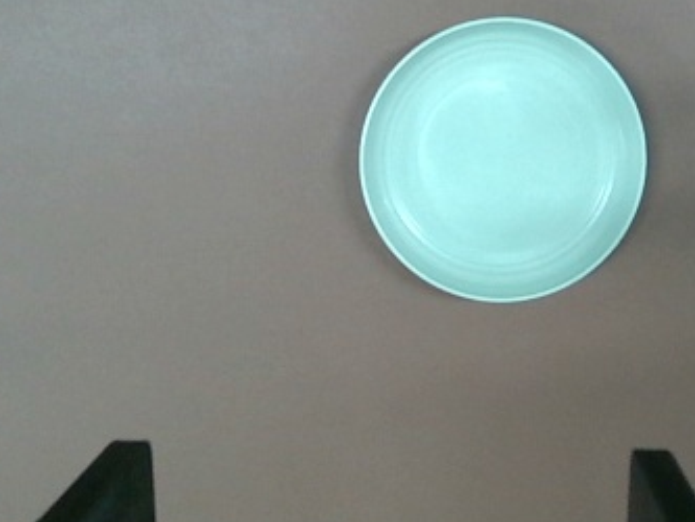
Grasp planning: width of the mint-green plate at (504, 132)? (in cm)
=> About 18.4 centimetres
Estimate depth: the mint-green plate at (504, 132). (in cm)
=> About 53.7 centimetres
